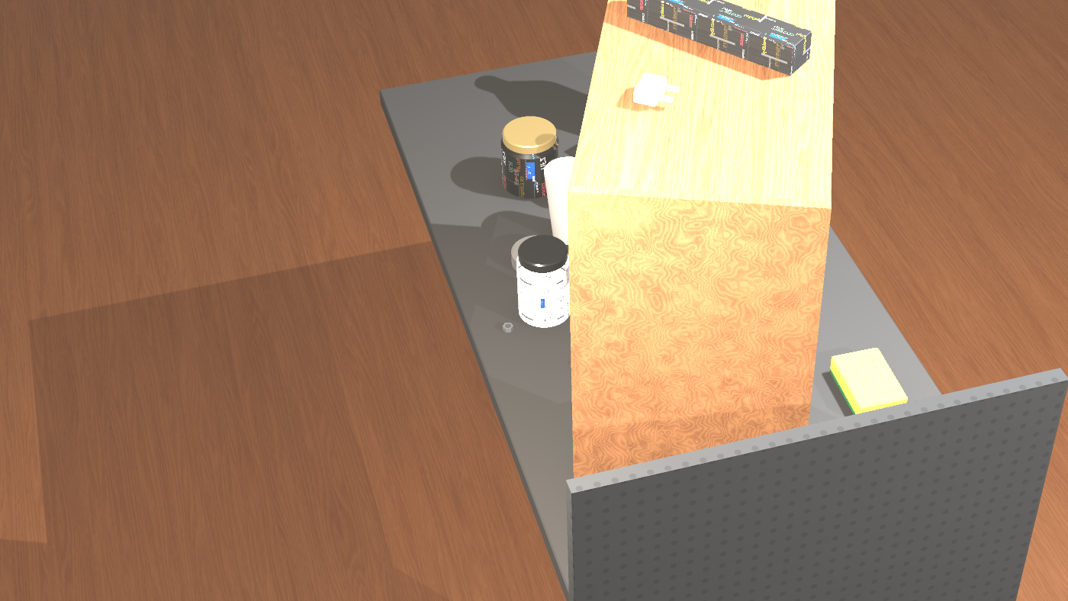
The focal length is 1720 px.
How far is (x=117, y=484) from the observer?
11.022 feet

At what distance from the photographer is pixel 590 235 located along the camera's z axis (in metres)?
1.849

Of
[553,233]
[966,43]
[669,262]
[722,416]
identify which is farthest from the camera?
[966,43]

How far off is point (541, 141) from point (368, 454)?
3.617ft

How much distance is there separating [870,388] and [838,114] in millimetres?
2135

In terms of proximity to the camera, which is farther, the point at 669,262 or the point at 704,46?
the point at 704,46

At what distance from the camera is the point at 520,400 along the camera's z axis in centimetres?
223.4

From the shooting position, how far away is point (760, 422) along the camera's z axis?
1997 mm

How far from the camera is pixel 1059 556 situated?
3153 millimetres

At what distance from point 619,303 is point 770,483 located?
257mm

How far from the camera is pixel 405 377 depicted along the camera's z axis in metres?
3.563

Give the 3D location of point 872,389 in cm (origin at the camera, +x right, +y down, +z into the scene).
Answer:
(43.1, 11.3, 218.9)

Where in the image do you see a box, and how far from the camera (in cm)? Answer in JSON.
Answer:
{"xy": [729, 30], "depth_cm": 198.4}

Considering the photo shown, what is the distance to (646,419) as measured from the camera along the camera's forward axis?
202.0cm

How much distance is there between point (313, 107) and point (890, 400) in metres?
2.442

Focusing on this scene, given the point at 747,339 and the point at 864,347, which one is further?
the point at 864,347

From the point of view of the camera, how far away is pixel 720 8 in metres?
2.009

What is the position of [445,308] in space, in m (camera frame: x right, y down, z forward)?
(-0.193, 0.017, 3.724)
